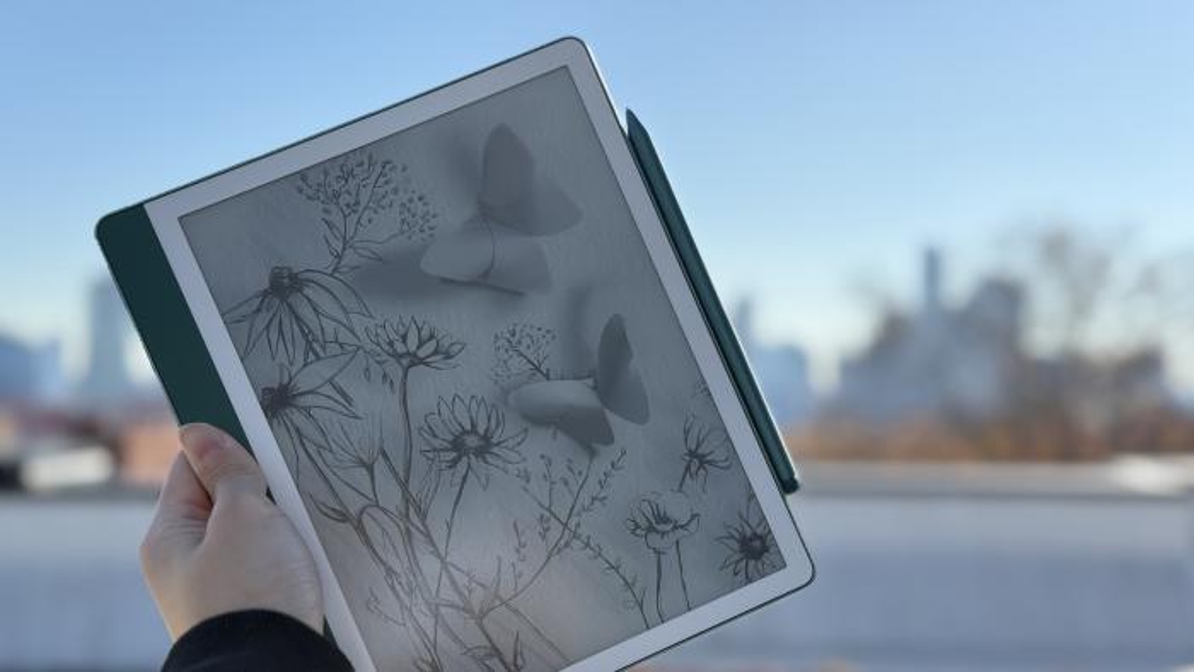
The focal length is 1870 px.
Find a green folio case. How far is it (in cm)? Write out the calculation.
Location: (203, 377)
Edges: (127, 306), (725, 316)
Apparent span = √((725 - 127)² + (316 - 306)²) = 598 px
Real span ≈ 23.1 cm
Depth = focal length × real span / apparent span = 1870 × 23.1 / 598 = 72.2 cm
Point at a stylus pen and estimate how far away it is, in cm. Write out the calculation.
Location: (708, 304)
Edges: (626, 110), (794, 492)
Apparent span = √((794 - 626)² + (492 - 110)²) = 417 px
Real span ≈ 16.2 cm
Depth = focal length × real span / apparent span = 1870 × 16.2 / 417 = 72.6 cm
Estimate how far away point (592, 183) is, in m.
0.731
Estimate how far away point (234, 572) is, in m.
0.677
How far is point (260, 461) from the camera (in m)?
0.719
